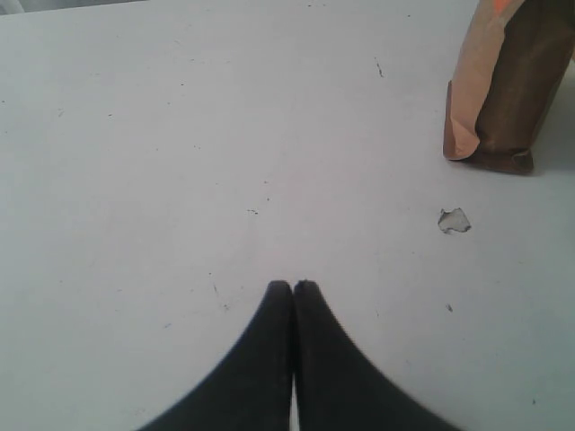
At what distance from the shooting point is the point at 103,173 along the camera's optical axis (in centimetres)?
35.9

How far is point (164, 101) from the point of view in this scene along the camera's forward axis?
1.418 ft

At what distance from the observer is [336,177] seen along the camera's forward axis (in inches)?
13.20

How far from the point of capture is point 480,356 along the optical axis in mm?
226

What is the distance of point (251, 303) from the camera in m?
0.259

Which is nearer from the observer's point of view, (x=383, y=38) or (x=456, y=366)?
(x=456, y=366)

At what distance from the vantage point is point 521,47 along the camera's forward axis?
266 mm

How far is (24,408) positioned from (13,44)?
0.481m

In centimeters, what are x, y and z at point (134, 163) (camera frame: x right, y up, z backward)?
(-12.5, 2.6, -36.5)

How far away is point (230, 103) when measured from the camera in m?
0.423

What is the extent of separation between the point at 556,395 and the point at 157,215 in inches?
10.18

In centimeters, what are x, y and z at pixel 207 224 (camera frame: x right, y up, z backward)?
(-5.5, -2.0, -31.0)

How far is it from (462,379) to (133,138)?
0.313 metres

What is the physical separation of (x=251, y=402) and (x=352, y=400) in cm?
1.5

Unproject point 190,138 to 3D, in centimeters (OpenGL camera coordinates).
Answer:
(-8.3, 5.0, -38.5)

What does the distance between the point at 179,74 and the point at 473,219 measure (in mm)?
327

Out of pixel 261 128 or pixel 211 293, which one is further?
pixel 261 128

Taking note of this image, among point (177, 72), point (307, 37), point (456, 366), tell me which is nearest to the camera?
point (456, 366)

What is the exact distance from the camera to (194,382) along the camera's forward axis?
0.227 meters

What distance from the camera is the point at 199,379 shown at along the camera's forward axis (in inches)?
8.98

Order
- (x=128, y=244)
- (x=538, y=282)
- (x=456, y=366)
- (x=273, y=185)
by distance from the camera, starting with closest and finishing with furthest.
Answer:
(x=456, y=366) → (x=538, y=282) → (x=128, y=244) → (x=273, y=185)

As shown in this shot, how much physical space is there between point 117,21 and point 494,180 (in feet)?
1.650

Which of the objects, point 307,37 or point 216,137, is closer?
point 216,137
